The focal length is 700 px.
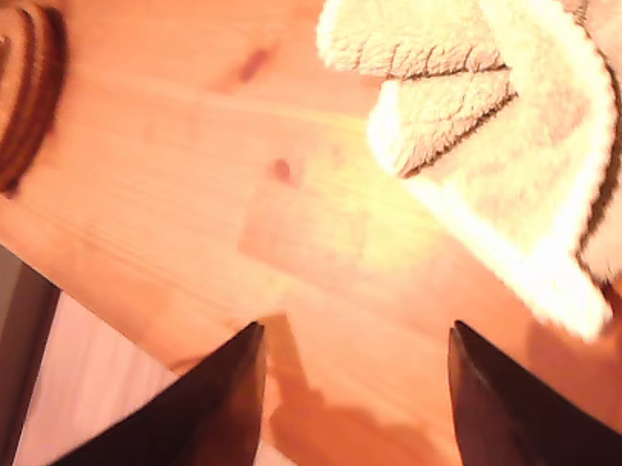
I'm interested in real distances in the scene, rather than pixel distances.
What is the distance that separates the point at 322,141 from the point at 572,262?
0.18 meters

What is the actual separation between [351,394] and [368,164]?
11.7 centimetres

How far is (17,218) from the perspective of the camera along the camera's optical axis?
2.201 feet

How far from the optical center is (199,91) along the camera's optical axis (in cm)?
49.0

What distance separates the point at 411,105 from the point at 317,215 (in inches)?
3.84

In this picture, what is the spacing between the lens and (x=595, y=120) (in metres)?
0.23

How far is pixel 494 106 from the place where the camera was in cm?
30.0

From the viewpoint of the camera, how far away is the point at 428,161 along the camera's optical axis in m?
0.33

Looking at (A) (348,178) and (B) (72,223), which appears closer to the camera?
(A) (348,178)

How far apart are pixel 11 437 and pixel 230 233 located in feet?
6.83

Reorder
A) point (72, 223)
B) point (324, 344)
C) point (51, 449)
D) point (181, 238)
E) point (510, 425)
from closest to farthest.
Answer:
point (510, 425)
point (324, 344)
point (181, 238)
point (72, 223)
point (51, 449)

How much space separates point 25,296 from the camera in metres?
2.13

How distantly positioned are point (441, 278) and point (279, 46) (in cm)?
19.9

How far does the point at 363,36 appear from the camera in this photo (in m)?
0.32

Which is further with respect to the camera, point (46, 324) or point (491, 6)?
point (46, 324)

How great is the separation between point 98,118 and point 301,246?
11.26 inches

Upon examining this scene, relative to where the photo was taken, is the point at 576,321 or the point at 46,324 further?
the point at 46,324

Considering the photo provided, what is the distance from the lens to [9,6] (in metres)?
0.78

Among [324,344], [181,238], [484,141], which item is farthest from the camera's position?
[181,238]

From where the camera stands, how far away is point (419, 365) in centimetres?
32.0

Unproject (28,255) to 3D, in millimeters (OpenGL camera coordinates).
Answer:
(-251, -19, -639)

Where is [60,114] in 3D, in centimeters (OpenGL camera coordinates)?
(-22.9, 10.9, -64.6)

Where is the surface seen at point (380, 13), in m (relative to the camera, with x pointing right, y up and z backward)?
(0.032, 0.103, -0.319)
